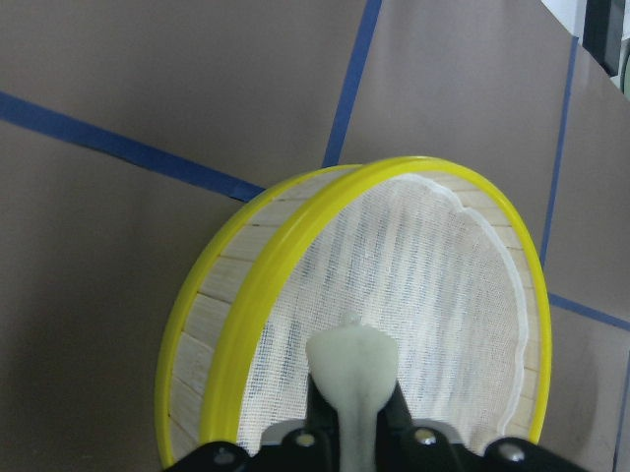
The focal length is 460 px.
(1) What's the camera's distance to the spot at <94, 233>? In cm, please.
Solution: 18.2 cm
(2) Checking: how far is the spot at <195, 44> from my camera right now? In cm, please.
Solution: 20.4 cm
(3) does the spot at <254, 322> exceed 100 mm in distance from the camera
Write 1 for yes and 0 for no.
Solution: 1
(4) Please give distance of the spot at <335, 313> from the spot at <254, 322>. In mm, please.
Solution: 81 mm
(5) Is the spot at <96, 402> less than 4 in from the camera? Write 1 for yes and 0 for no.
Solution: 0
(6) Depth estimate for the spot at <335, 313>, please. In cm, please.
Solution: 22.8 cm
